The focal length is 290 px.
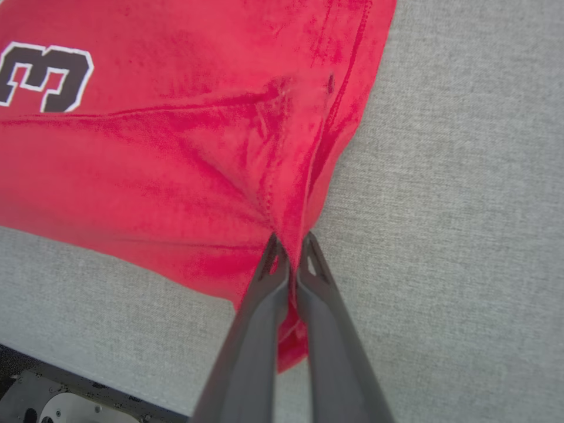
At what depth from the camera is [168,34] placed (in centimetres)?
15.3

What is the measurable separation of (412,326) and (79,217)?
0.177 m

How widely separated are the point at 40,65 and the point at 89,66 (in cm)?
3.5

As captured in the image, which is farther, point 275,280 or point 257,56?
point 257,56

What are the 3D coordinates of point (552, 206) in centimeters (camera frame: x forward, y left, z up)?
(12.5, -12.1, 0.2)

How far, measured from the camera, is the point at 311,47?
14.3cm

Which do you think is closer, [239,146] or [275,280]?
[275,280]

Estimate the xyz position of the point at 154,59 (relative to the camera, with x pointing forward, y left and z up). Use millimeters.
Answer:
(154, 69, 83)

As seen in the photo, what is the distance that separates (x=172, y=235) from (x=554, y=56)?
0.205m

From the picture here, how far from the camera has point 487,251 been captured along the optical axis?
128 millimetres

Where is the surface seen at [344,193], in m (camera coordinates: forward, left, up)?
(0.140, -0.030, 0.009)

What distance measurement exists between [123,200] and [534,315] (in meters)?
0.203

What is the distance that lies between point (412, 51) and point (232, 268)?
0.138 metres

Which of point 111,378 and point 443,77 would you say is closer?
point 443,77

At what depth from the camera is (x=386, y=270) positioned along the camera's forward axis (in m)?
0.135

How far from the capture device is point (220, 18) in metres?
0.150

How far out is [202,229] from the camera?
0.466ft

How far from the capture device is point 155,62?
15.4cm

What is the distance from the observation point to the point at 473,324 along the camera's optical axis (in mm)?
128

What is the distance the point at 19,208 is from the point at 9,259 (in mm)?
43

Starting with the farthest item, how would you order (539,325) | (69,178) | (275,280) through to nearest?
(69,178) > (539,325) > (275,280)

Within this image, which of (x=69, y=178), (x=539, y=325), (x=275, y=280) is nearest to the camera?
(x=275, y=280)

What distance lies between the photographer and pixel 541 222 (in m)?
0.125
